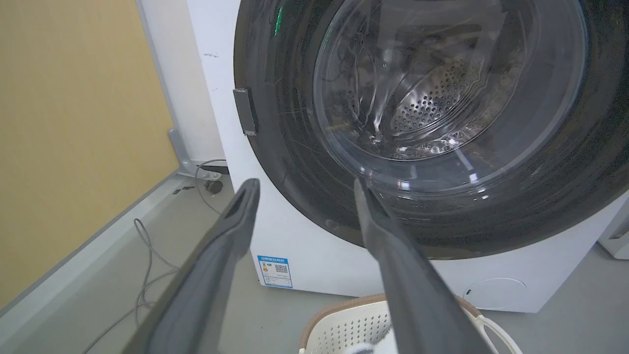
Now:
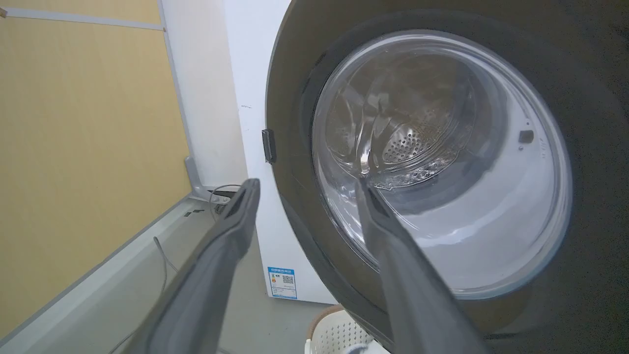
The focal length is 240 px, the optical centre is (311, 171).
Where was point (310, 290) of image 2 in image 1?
[307, 280]
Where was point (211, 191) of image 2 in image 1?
[198, 166]
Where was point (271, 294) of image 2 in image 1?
[263, 282]
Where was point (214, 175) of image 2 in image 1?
[203, 148]
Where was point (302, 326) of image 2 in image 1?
[298, 319]
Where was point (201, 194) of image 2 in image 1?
[189, 169]
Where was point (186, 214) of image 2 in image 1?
[175, 192]
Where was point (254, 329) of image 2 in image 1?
[245, 322]
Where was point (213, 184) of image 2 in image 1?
[202, 158]
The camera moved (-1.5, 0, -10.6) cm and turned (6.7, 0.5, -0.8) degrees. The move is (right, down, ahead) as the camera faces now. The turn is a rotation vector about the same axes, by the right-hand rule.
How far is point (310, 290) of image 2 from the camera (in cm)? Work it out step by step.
Match in image 1: (307, 280)
Lens distortion: small
With the camera's turn undone = (307, 280) rotated by (-6.7, -0.5, 0.8) degrees = (303, 316)
Shift in y = 316 - 290 = 26 px
Pixels from centre = 316 - 171 = 145 px
Depth = (focal length · move down - pixels from centre · move ahead) / shift = (240 · 0 - 145 · (-10.6)) / 26 = (0 - (-1537)) / 26 = 1537 / 26 = 59.1 cm
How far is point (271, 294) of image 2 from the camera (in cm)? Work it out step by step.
Match in image 1: (263, 282)
Lens distortion: small
With the camera's turn undone = (263, 282) rotated by (-6.7, -0.5, 0.8) degrees = (256, 318)
Shift in y = 318 - 294 = 24 px
Pixels from centre = 318 - 171 = 147 px
Depth = (focal length · move down - pixels from centre · move ahead) / shift = (240 · 0 - 147 · (-10.6)) / 24 = (0 - (-1558.2)) / 24 = 1558.2 / 24 = 64.9 cm
